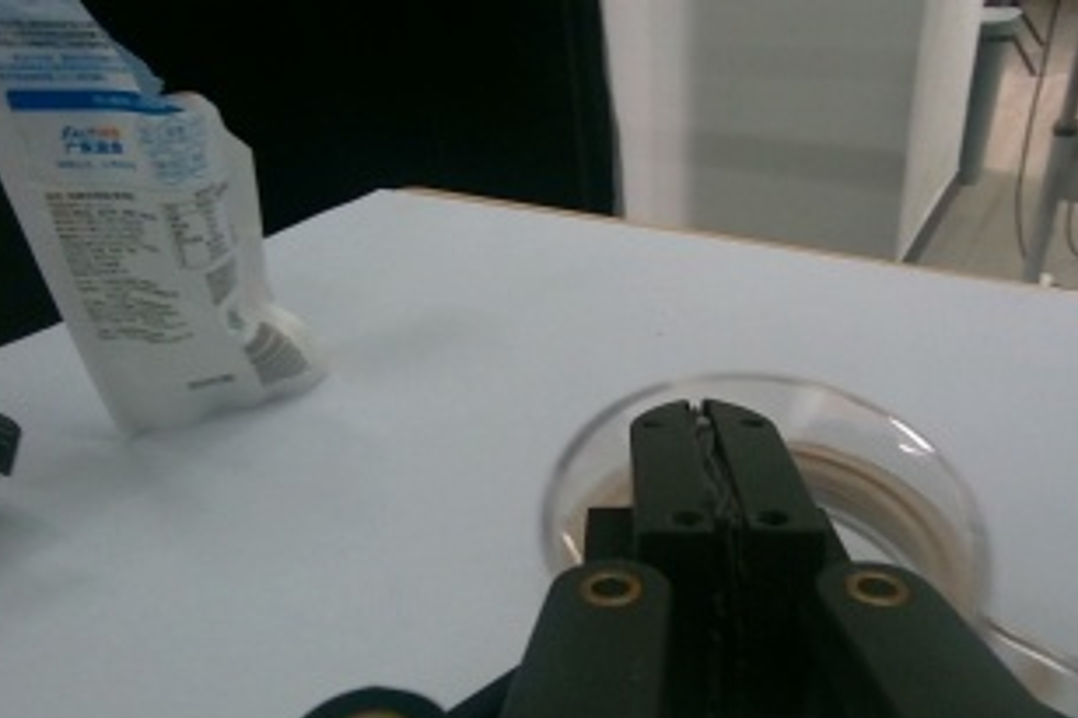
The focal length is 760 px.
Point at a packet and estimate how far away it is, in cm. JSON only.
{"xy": [120, 159], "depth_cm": 29.1}
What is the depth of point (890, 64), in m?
1.520
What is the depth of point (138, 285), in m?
0.317
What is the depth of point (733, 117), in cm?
170.2
